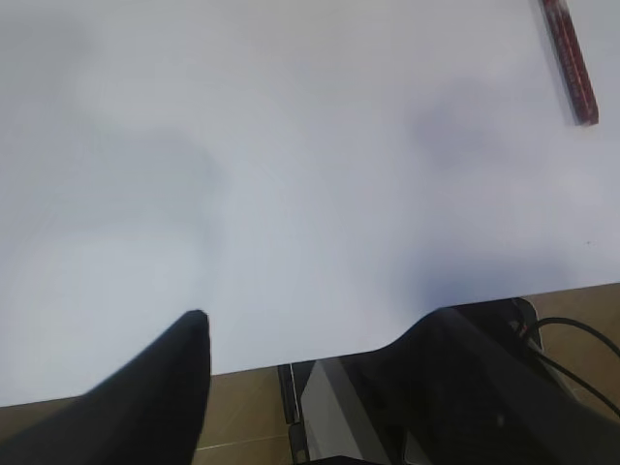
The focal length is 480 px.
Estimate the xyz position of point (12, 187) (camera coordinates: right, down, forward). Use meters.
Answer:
(-0.206, -0.021, 0.332)

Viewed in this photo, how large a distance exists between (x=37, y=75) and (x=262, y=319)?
0.232m

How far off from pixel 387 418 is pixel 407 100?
51.6 centimetres

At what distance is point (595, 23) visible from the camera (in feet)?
1.217

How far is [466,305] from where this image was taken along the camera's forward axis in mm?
376

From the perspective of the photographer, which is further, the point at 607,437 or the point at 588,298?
the point at 588,298

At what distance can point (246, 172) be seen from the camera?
347mm

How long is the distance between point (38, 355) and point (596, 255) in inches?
16.37

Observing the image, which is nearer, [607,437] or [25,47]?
[607,437]

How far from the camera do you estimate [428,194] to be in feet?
1.178

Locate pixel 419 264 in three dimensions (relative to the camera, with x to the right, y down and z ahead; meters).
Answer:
(0.083, 0.036, 0.359)

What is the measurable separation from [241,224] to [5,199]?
6.37 inches

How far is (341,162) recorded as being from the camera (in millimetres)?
353

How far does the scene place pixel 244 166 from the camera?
34.7 cm

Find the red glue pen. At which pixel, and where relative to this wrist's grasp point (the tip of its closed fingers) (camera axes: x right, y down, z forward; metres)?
[572,58], offset (0.194, -0.151, 0.239)

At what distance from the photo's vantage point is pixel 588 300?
125.2 cm

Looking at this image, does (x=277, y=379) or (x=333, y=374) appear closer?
(x=333, y=374)

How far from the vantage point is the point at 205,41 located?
344 millimetres
